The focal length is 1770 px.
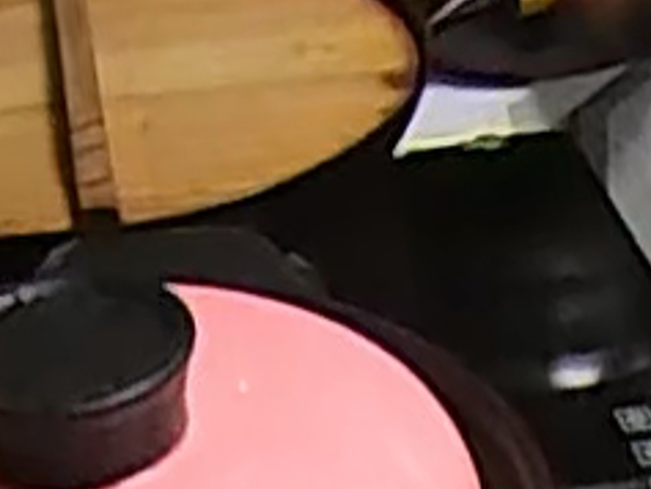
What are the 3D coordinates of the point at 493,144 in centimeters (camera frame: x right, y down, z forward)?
(10.1, -6.1, 108.6)

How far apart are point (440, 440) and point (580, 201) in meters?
0.696

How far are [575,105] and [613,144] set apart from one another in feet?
0.352

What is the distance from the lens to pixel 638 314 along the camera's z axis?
1.197 m

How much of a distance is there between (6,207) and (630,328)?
601 millimetres

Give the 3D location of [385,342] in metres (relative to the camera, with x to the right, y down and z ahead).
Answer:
(0.016, 0.025, 0.466)

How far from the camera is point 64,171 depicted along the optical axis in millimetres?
725

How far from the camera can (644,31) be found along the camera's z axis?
3.716 feet

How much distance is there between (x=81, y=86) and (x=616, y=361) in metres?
0.554

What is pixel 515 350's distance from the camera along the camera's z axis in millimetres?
1198

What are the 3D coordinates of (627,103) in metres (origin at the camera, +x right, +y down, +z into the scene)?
(0.208, -0.098, 1.251)

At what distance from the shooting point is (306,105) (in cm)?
78.8

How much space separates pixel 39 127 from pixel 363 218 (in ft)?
1.142

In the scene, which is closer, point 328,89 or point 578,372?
point 328,89

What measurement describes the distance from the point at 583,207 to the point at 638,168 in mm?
236

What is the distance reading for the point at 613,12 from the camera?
3.512 ft

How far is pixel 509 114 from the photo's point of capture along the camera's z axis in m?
1.104

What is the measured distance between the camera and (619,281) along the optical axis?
1179 millimetres

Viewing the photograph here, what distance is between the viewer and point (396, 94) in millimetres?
794
